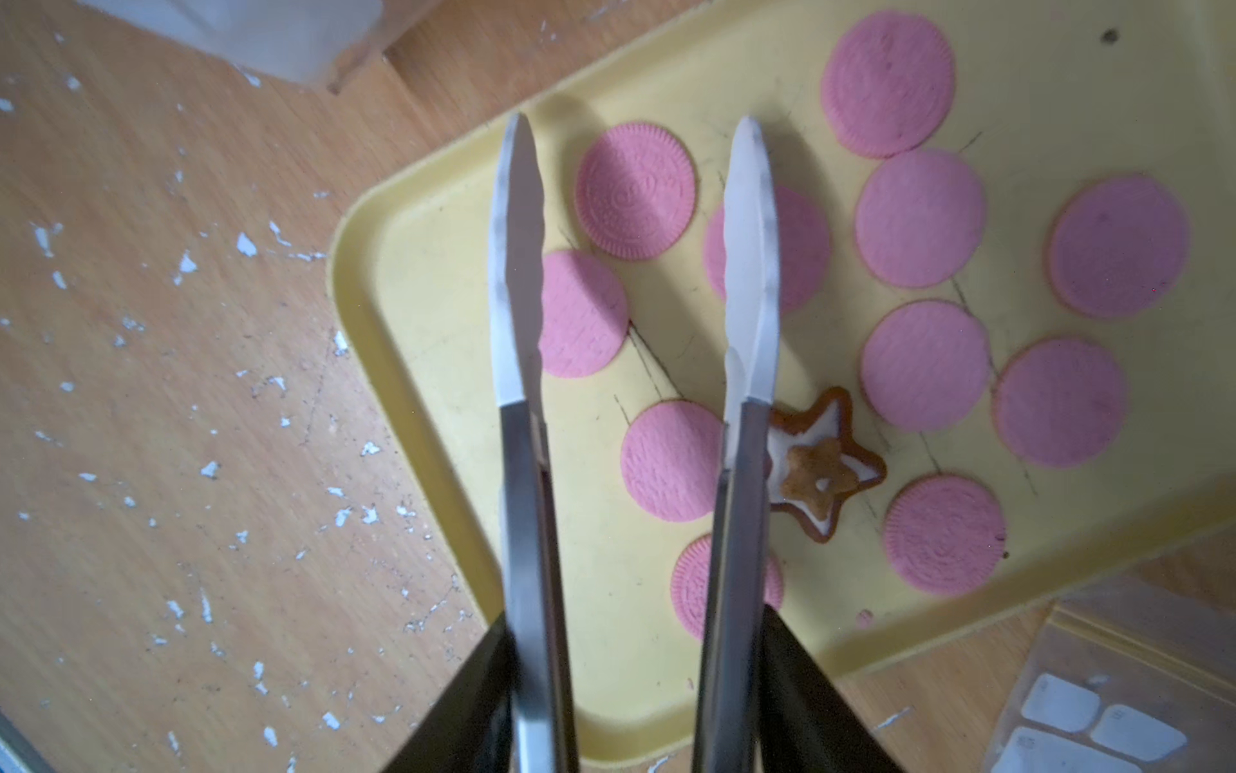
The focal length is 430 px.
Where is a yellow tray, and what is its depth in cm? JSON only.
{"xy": [429, 301], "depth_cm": 16.2}
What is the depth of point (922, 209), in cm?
14.9
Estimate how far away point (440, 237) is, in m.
0.16
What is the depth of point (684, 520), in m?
0.16
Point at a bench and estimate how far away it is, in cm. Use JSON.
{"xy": [168, 335], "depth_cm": 17.1}
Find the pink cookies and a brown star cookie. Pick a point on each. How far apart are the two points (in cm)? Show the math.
Pink cookies: pixel (636, 190), depth: about 15.3 cm
Brown star cookie: pixel (819, 469), depth: about 14.4 cm
Offset across the image: about 10.9 cm
Depth offset = 15.3 - 14.4 = 0.9 cm
Distance = sqrt(offset across the image^2 + depth offset^2) = sqrt(10.9^2 + 0.9^2) = 10.9 cm
